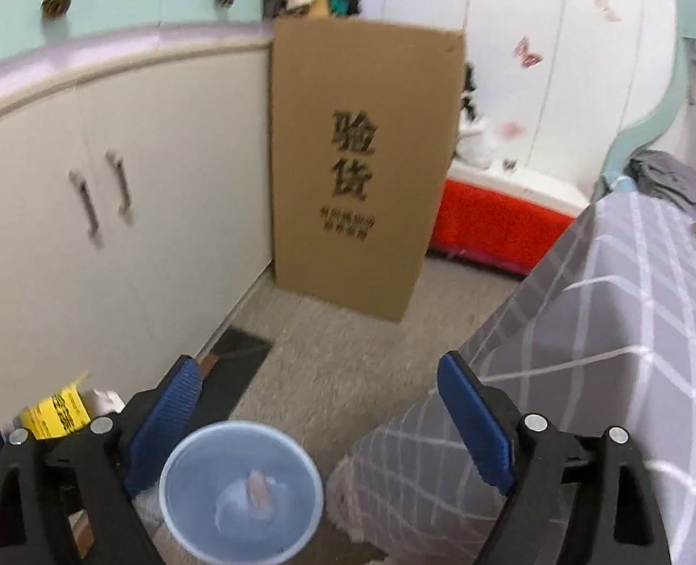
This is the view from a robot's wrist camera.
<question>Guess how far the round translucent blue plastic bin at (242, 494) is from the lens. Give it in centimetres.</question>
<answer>55.9 centimeters</answer>
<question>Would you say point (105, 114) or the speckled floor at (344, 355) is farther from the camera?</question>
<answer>the speckled floor at (344, 355)</answer>
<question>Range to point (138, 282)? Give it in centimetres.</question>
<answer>50.8 centimeters</answer>
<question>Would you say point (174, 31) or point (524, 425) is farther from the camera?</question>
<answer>point (174, 31)</answer>
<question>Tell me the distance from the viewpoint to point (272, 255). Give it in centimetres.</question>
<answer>106.2 centimeters</answer>
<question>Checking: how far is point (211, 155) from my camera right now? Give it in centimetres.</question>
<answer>60.0 centimeters</answer>
